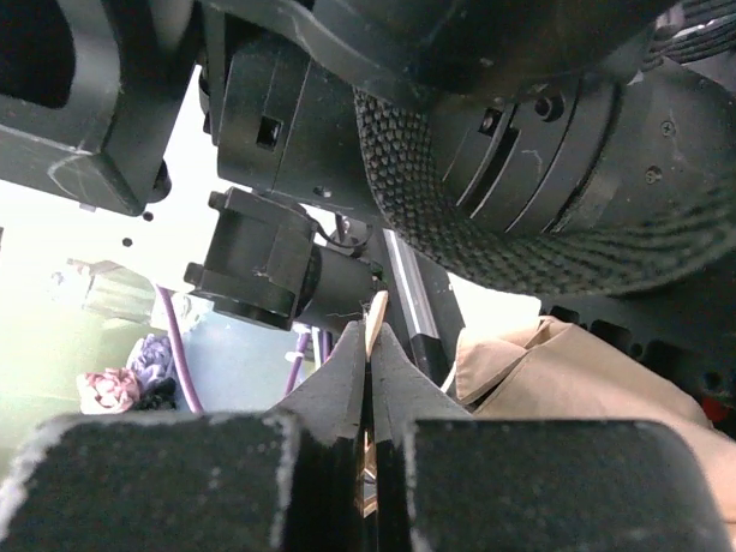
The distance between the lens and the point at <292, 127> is 9.3 cm.
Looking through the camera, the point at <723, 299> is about 10.2 cm away.
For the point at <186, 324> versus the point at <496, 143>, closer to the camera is the point at <496, 143>.
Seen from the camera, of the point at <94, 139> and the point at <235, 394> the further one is the point at <235, 394>.
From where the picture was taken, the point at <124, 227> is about 27.5 cm away.
